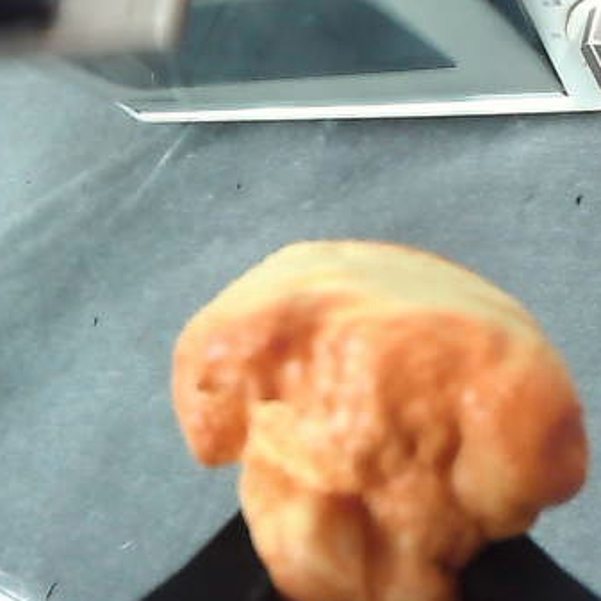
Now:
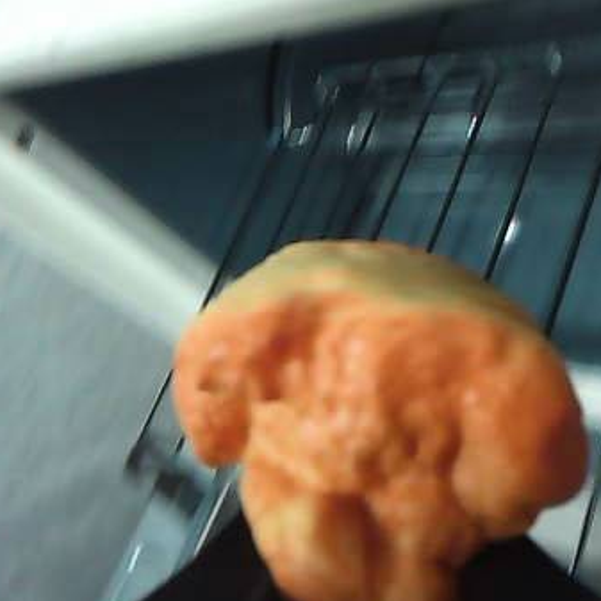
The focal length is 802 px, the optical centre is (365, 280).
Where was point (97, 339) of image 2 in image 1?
[41, 131]
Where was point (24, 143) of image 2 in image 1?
out of view
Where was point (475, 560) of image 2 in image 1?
on the gripper
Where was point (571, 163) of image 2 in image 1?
out of view
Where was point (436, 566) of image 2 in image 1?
on the gripper
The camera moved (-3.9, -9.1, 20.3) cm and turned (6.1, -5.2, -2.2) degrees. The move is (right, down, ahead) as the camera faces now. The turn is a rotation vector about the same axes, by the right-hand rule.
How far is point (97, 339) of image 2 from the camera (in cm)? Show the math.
In image 1: (41, 131)
Lens distortion: small
Corrected for the turn = (41, 131) rotated by (-6.1, 5.2, 2.2) degrees = (131, 211)
Parallax in y = 211 - 339 = -128 px
Pixels from centre = 211 - 280 = -69 px
Depth = (focal length * move down - pixels from centre * move ahead) / parallax = (802 * (-9.1) - (-69) * 20.3) / (-128) = (-7298.2 - (-1400.7)) / (-128) = -5897.5 / (-128) = 46.1 cm
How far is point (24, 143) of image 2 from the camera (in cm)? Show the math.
In image 1: out of view, so can't triangulate
Depth by eye ≈ 24.1 cm
